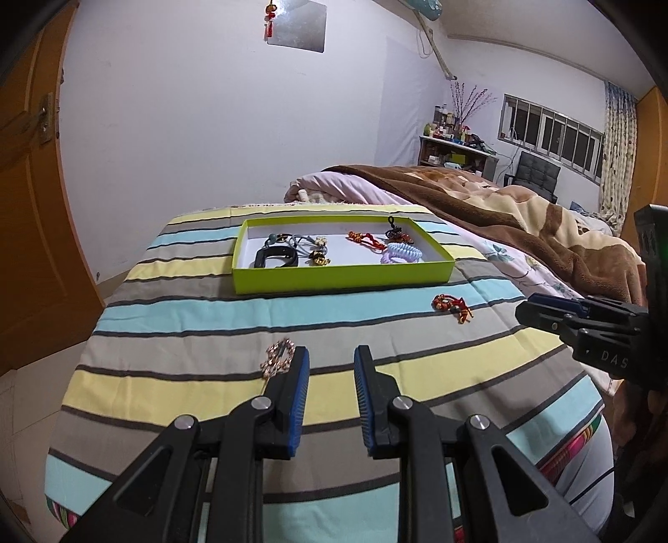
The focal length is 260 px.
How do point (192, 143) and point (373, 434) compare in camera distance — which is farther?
point (192, 143)

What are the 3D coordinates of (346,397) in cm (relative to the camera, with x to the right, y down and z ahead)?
(1.3, 8.6, 18.8)

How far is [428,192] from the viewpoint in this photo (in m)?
0.75

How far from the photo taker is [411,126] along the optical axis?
1947mm

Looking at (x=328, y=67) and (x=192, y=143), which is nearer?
(x=192, y=143)

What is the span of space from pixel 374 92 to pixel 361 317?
6.314ft

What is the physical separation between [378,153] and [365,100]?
47.4 centimetres

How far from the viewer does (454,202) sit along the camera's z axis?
2.376ft

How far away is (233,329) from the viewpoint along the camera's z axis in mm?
235

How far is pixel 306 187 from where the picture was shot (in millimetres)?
795

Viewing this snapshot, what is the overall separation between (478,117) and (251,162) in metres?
2.30

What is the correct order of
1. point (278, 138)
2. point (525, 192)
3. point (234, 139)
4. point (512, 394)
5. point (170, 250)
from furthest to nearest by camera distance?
point (278, 138) → point (234, 139) → point (525, 192) → point (170, 250) → point (512, 394)

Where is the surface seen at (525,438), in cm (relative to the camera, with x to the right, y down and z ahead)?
(16.8, 13.0, 14.3)

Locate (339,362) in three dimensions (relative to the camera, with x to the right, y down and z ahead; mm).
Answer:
(8, 65, 215)

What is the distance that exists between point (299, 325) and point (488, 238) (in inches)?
24.14

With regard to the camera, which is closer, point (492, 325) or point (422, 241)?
point (492, 325)

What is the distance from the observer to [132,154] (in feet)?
2.60

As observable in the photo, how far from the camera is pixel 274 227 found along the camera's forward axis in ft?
1.28

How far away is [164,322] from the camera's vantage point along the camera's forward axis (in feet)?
0.76

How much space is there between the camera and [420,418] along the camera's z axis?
0.224 ft

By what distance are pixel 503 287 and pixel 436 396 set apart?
9.26 inches

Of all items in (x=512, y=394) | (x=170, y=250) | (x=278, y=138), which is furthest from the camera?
(x=278, y=138)

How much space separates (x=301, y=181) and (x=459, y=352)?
744 millimetres
